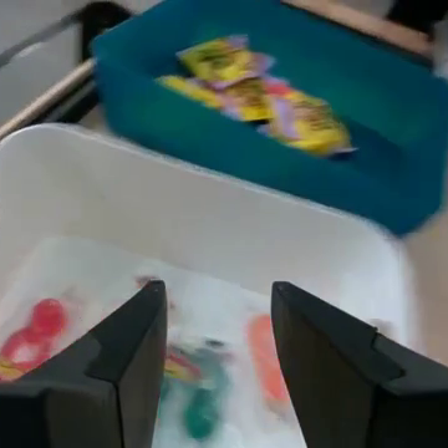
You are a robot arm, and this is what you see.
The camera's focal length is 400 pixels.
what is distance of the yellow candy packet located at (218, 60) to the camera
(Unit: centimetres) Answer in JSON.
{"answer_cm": 38.2}

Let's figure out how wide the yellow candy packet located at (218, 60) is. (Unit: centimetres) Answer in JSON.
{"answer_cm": 5.6}

